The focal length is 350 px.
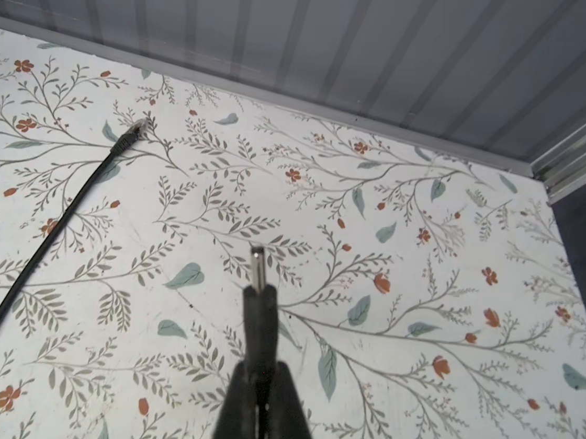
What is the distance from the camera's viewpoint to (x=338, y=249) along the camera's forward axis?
0.338 m

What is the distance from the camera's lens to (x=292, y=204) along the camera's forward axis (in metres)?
0.346

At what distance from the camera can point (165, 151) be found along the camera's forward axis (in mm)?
332

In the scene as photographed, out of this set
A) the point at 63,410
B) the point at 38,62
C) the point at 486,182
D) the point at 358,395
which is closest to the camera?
the point at 63,410

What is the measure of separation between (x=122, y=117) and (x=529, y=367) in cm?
43.3

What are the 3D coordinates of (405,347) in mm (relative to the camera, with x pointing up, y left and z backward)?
(-98, -92, -315)

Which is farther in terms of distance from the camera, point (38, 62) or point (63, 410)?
point (38, 62)

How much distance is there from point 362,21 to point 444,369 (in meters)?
0.310

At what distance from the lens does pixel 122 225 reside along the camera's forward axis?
29.1 cm

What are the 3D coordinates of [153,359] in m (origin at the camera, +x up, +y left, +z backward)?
(-0.093, 0.102, -0.257)

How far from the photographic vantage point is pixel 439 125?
17.93 inches

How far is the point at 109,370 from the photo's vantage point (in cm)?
24.7

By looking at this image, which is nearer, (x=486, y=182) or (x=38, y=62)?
(x=38, y=62)

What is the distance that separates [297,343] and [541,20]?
0.354m

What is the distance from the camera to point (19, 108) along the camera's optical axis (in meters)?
0.309

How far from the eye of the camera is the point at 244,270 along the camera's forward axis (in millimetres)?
305

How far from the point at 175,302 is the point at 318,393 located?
4.99 inches

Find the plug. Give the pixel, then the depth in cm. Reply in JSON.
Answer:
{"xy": [258, 288], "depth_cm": 8.5}
